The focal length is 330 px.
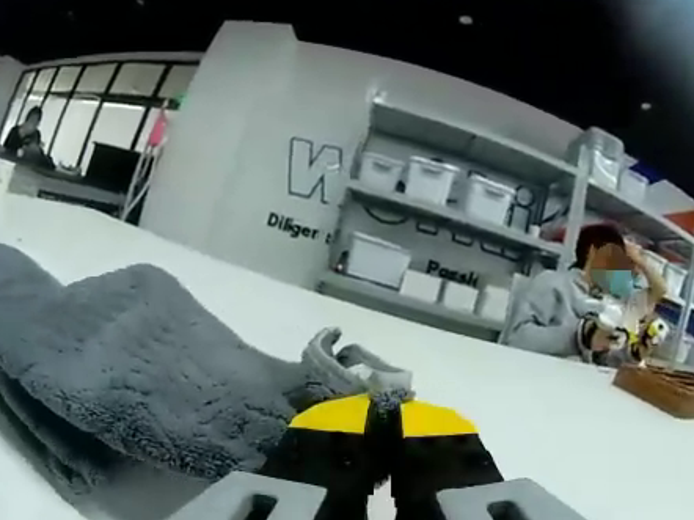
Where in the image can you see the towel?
(120, 357)

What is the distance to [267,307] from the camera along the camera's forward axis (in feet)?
1.780

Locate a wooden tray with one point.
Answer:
(680, 391)

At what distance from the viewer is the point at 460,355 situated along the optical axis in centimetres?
58.0

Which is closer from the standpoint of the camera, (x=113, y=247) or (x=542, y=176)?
(x=113, y=247)

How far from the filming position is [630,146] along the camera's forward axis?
7.455 ft

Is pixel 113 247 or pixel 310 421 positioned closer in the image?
pixel 310 421

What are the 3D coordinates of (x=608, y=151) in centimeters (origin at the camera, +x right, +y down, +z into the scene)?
(189.5, -78.0, 177.5)

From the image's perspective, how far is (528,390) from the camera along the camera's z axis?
0.433 metres

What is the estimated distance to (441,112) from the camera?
8.153 feet

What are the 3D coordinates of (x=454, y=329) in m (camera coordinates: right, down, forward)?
(0.798, 0.525, 2.364)

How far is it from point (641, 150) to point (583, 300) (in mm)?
2676

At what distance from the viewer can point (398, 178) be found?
2.056 m

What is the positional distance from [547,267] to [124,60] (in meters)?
5.483

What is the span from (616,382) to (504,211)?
4.822 ft

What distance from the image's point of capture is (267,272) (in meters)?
2.576

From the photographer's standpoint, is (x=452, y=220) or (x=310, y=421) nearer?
(x=310, y=421)

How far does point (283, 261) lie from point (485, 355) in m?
2.103

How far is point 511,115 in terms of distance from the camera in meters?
2.445
